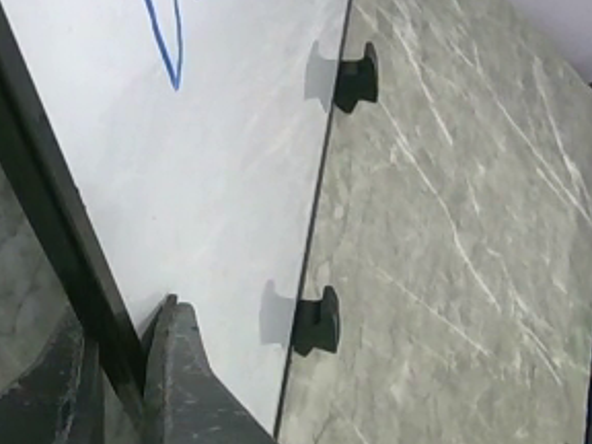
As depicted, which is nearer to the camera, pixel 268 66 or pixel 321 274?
pixel 268 66

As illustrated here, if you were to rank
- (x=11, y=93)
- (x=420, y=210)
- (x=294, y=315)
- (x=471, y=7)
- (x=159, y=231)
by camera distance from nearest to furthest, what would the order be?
(x=11, y=93) < (x=159, y=231) < (x=294, y=315) < (x=420, y=210) < (x=471, y=7)

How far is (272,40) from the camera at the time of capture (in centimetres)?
25.2

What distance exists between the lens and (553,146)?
0.584 metres

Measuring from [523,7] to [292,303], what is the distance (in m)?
0.422

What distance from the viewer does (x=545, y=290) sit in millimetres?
502

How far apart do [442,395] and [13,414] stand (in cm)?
33.7

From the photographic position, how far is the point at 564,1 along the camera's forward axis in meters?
0.656

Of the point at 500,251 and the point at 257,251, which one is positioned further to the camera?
the point at 500,251

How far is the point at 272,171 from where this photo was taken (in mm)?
265

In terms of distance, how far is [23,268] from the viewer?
28.1 centimetres

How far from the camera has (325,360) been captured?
361 millimetres

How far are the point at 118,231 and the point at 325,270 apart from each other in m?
0.265

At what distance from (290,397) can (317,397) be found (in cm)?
1.6

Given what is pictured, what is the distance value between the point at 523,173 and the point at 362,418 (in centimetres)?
24.2

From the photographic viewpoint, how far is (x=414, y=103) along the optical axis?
0.490m

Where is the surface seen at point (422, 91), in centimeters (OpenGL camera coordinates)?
(7.5, 7.9, -50.3)

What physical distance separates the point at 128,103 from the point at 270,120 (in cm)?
13.3

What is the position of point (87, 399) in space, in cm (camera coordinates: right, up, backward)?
(-2.5, -2.2, -9.5)

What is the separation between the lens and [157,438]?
8.5 centimetres

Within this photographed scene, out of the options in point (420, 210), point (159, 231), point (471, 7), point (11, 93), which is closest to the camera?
point (11, 93)

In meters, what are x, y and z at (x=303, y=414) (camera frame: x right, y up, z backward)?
(0.002, -0.080, -0.341)

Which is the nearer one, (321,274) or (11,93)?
(11,93)
